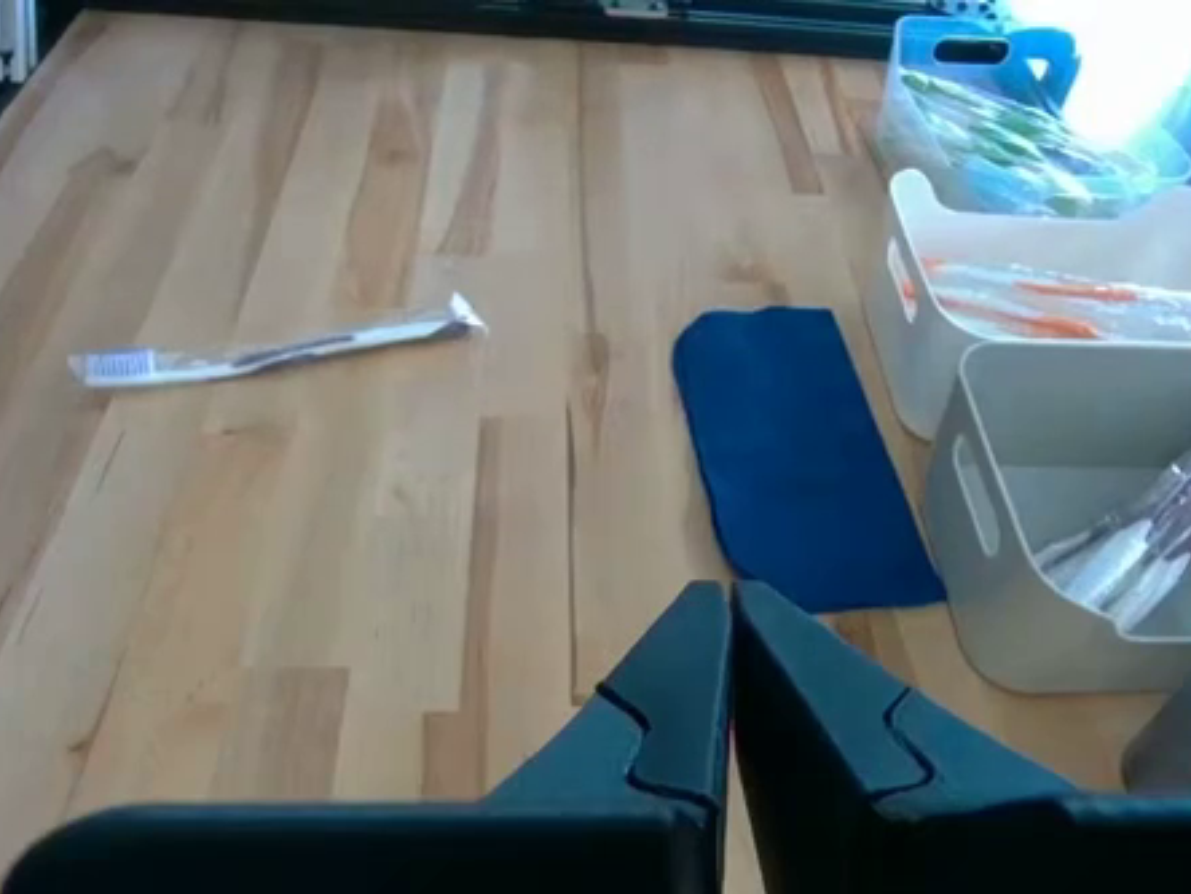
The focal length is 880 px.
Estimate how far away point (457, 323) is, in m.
0.473
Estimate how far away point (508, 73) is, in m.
0.650
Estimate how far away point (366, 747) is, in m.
0.327
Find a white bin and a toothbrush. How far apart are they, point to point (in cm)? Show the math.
White bin: at (1076, 414), depth ≈ 42.2 cm
Toothbrush: at (127, 366), depth ≈ 42.6 cm
Offset across the image ≈ 46.5 cm
Depth offset = 42.6 − 42.2 = 0.4 cm
Total distance = √(offset across the image² + depth offset²) = √(46.5² + 0.4²) = 46.5 cm
